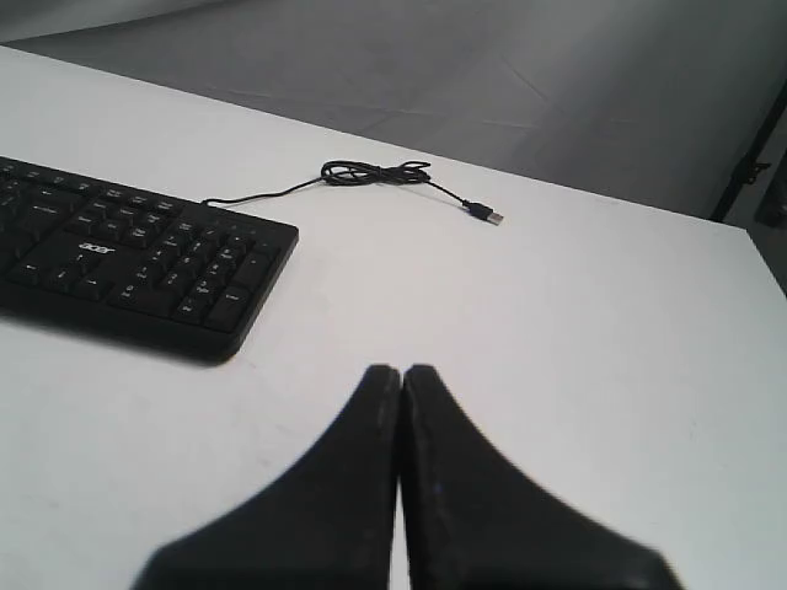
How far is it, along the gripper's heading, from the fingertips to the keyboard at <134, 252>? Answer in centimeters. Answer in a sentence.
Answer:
Counting only the direction the gripper points, the keyboard at <134, 252> is ahead of the jaw tips by 27.4 centimeters.
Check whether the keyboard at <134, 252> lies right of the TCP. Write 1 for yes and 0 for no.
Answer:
0
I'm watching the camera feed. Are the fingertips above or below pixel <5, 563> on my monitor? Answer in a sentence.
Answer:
The fingertips appear above pixel <5, 563> in the shot.
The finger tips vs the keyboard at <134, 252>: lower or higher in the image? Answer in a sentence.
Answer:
The finger tips are lower in the image.
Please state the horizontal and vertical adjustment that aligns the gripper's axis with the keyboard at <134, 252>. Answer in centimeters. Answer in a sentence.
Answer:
To center the keyboard at <134, 252> on the tool axis, the gripper moves 16.5 centimeters to the left and 5.3 centimeters down.
